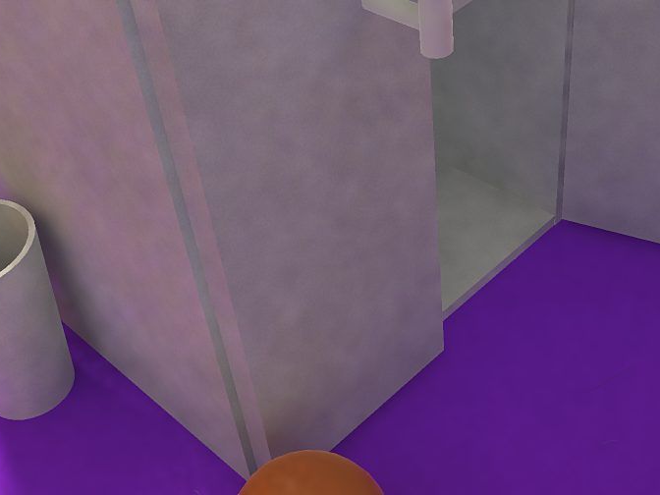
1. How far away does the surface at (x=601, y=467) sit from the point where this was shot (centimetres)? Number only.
44.0
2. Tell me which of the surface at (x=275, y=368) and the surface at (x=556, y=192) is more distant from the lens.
surface at (x=556, y=192)
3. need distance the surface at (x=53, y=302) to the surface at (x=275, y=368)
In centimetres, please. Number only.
13.8
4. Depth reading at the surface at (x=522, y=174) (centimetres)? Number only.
55.4
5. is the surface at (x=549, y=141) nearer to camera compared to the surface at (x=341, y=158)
No.
